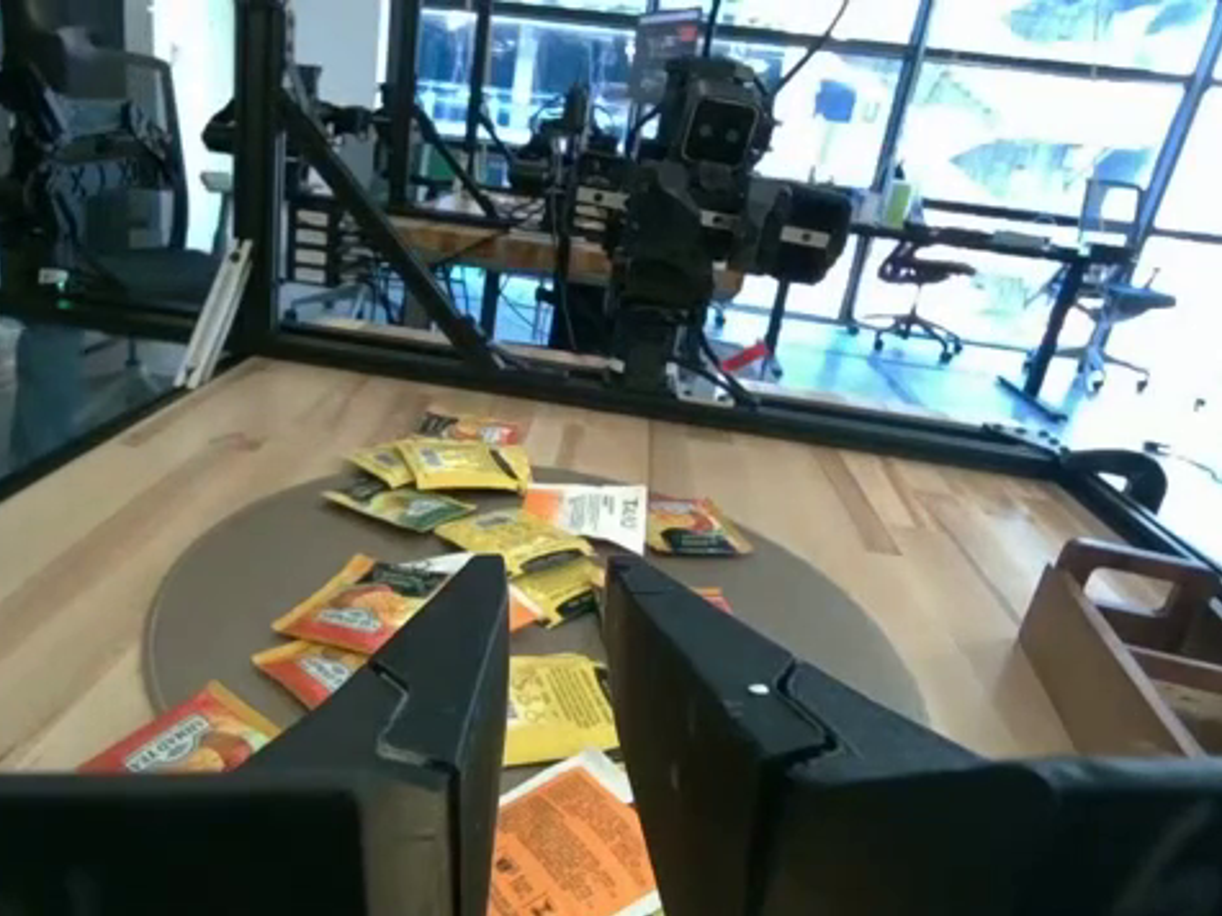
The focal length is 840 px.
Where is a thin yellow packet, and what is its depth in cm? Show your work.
Pixel: (454, 464)
Edge pixels: (407, 464), (528, 464)
Apparent size = 528 − 407 = 121 px
Physical size ≈ 8.5 cm
Distance = focal length × physical size ÷ apparent size = 840 × 8.5 ÷ 121 = 59.0 cm
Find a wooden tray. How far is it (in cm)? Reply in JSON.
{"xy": [1151, 706], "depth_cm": 33.2}
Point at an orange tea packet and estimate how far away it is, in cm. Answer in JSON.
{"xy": [310, 667], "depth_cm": 36.3}
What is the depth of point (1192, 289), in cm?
398.5
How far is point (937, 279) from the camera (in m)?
4.134
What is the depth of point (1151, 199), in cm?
396.3
